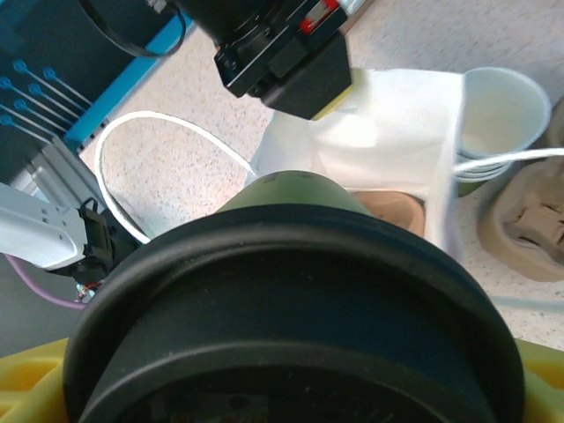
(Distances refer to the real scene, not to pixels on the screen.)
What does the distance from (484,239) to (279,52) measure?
1.067 ft

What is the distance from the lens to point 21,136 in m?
0.624

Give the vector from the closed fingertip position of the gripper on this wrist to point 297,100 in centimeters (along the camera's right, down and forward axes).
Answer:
(0.7, -10.4, 11.8)

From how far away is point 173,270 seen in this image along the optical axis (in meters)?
0.062

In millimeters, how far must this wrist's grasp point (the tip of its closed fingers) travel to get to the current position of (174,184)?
521

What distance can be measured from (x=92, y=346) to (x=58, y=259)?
1.299 ft

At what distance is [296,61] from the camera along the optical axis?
17.4cm

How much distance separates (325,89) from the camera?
211 millimetres

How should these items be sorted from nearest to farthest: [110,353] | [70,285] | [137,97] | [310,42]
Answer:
[110,353], [310,42], [70,285], [137,97]

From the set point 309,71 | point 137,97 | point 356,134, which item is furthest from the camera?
point 137,97

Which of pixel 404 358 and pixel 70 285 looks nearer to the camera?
pixel 404 358

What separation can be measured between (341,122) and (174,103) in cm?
44.7

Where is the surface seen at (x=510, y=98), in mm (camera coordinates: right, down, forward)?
(211, -109, 317)

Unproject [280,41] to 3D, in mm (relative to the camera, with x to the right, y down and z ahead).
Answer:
(-1, -82, 163)

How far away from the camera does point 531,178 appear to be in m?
0.352

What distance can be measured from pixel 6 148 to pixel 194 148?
35.6 cm

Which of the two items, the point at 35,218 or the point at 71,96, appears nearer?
the point at 35,218

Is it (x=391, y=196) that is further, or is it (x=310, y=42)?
(x=391, y=196)

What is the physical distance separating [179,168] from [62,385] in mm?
545

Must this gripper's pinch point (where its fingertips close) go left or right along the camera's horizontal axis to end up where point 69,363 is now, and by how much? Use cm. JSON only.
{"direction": "left", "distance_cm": 4.3}

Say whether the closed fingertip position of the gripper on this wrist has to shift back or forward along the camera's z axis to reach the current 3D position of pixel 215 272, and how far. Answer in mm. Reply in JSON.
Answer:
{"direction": "back", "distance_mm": 34}

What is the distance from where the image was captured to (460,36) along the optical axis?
514 mm

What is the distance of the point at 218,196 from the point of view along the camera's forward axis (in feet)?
1.794

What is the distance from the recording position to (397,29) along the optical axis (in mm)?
544

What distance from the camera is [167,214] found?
0.562 meters

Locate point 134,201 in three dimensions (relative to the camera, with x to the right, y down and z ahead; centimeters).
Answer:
(-25.3, -2.3, 58.5)

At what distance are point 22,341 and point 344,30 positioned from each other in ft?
2.415
